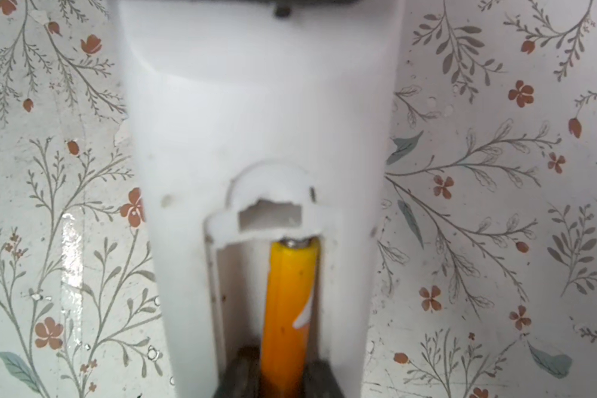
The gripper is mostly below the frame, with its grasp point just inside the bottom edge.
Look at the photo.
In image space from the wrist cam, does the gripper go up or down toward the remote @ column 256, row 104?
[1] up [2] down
[1] up
